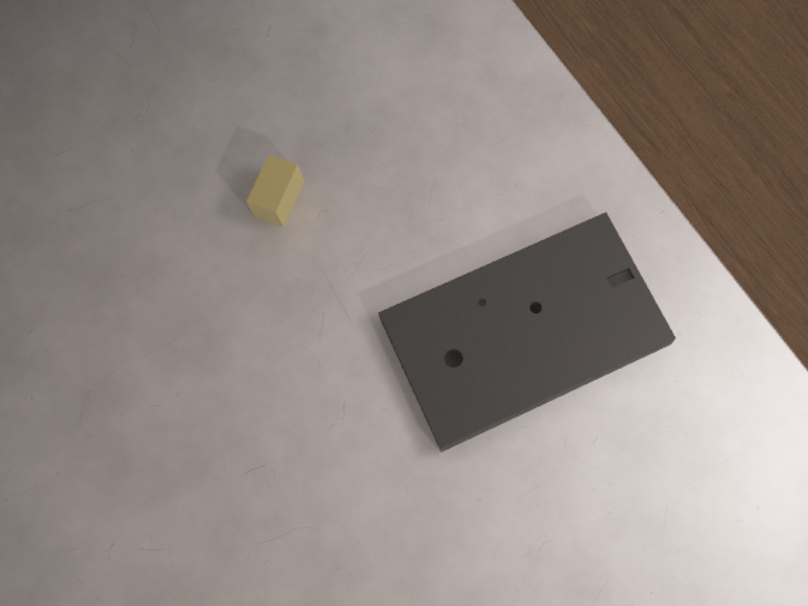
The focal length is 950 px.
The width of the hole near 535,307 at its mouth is 0.009m.
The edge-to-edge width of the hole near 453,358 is 0.013m.
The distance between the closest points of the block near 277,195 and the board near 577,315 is 0.103m.
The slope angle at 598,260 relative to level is 0 deg.
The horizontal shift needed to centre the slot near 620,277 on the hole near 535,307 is 0.065m.
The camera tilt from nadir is 18 deg.
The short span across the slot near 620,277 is 0.009m.
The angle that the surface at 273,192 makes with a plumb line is 89 deg.
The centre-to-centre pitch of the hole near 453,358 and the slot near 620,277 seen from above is 0.134m.
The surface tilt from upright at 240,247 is 90 deg.
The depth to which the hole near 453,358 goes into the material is 0.011m.
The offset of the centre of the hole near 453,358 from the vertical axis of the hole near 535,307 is 0.069m.
